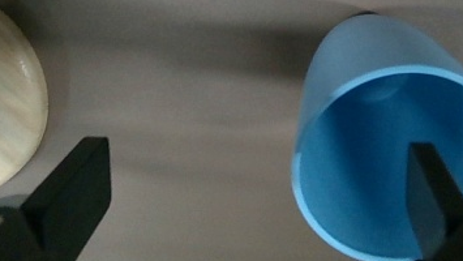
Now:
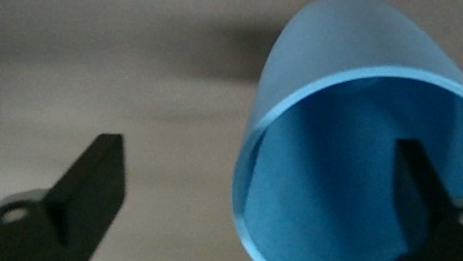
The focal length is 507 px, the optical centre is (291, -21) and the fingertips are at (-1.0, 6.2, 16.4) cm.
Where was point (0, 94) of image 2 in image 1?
[70, 97]
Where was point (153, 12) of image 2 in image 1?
[206, 26]
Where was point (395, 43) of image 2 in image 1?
[419, 52]
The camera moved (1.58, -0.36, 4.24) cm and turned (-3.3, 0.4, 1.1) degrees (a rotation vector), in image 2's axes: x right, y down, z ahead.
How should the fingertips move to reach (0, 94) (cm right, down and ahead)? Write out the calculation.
In image 1: (70, 97)
Lens distortion: small
With the camera's turn undone = (70, 97) rotated by (3.3, -0.4, -1.1) degrees = (70, 71)
Shift in x = 70 - 0 = 70 px
Pixels from centre = 70 - 291 = -221 px
Depth = (focal length * move right - pixels from centre * move ahead) / shift = (507 * 1.58 - (-221) * 4.24) / 70 = (801.06 - (-937.04)) / 70 = 1738.1 / 70 = 24.8 cm
Right of the camera = (x - centre x) * depth / focal length = (0 - 291) * 24.8 / 507 = -14.2 cm
Down from the camera = (y - centre y) * depth / focal length = (94 - (-21)) * 24.8 / 507 = 5.6 cm
Offset = (right, down, depth) - fingertips = (-14.2, 5.6, 24.8) - (-1.0, 6.2, 16.4) = (-13.2, -0.6, 8.4) cm
Between the fingers? no
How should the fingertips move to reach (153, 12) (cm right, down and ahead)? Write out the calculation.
In image 1: (206, 26)
Lens distortion: small
With the camera's turn undone = (206, 26) rotated by (3.3, -0.4, -1.1) degrees = (203, -2)
Shift in x = 203 - 153 = 50 px
Pixels from centre = 203 - 291 = -88 px
Depth = (focal length * move right - pixels from centre * move ahead) / shift = (507 * 1.58 - (-88) * 4.24) / 50 = (801.06 - (-373.12)) / 50 = 1174.18 / 50 = 23.5 cm
Right of the camera = (x - centre x) * depth / focal length = (153 - 291) * 23.5 / 507 = -6.4 cm
Down from the camera = (y - centre y) * depth / focal length = (12 - (-21)) * 23.5 / 507 = 1.5 cm
Offset = (right, down, depth) - fingertips = (-6.4, 1.5, 23.5) - (-1.0, 6.2, 16.4) = (-5.4, -4.7, 7.1) cm
Between the fingers? no
